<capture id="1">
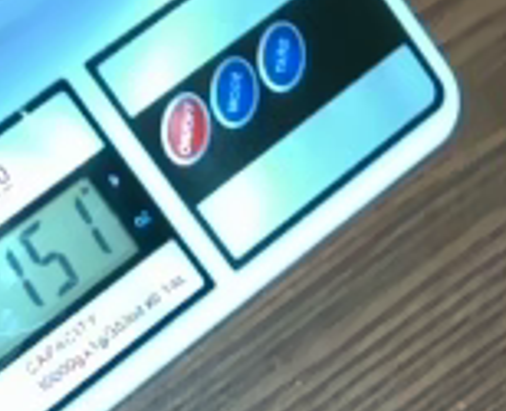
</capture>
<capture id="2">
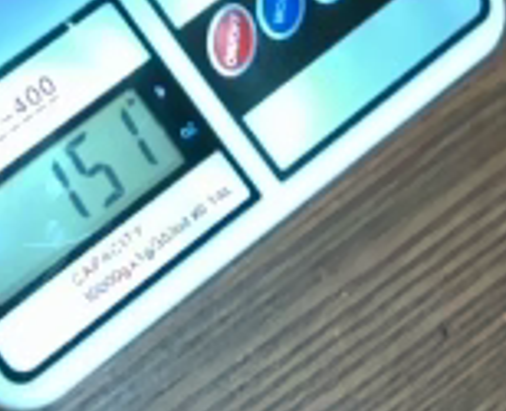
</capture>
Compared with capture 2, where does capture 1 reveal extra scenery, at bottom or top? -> Top
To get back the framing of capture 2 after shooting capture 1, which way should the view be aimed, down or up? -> Down
